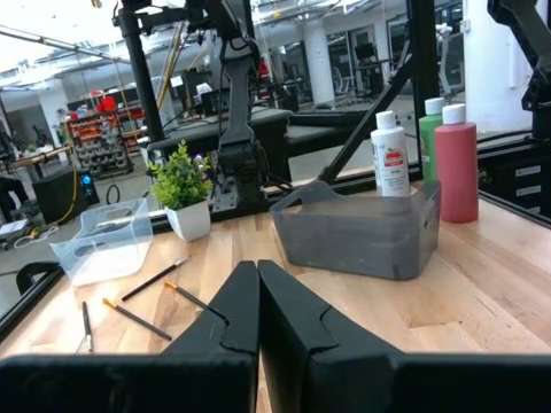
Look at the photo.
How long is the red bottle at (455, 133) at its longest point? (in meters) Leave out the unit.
0.166
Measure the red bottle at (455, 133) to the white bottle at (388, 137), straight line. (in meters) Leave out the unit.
0.084
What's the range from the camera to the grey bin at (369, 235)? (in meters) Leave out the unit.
0.441
